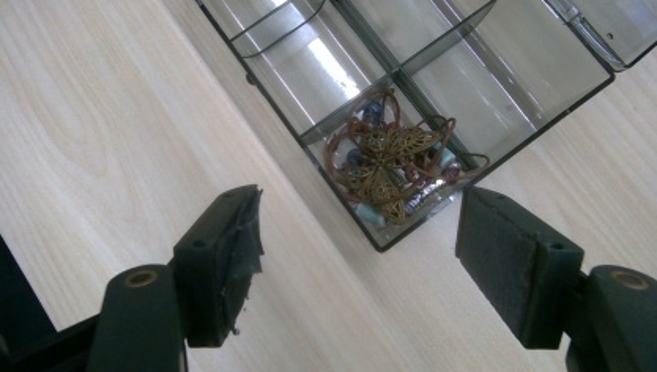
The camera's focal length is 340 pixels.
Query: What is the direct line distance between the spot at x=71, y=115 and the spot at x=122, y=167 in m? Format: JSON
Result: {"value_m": 0.042}
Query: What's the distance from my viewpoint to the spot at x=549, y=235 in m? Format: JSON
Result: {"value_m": 0.070}
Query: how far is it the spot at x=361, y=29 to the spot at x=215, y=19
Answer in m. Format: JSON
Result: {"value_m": 0.082}
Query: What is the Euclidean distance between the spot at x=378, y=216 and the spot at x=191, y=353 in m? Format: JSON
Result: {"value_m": 0.118}
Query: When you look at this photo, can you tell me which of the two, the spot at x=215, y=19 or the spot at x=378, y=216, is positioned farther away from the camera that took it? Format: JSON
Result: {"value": "spot at x=215, y=19"}
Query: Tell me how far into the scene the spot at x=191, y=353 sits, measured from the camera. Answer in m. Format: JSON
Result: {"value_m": 0.173}
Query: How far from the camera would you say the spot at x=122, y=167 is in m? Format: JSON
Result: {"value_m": 0.184}
